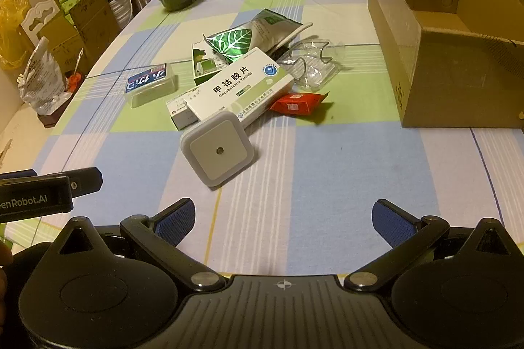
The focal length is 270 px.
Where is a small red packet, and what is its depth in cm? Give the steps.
Position in the image: (293, 104)
Edges: (272, 104), (319, 104)
Apparent size = 319 - 272 = 47 px
Actual size ≈ 5.6 cm
Distance from the camera = focal length × actual size / apparent size = 270 × 5.6 / 47 = 32.2 cm
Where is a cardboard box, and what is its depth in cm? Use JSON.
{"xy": [470, 58], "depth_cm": 20.4}
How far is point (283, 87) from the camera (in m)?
0.33
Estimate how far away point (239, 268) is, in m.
0.22
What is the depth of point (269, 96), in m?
0.32
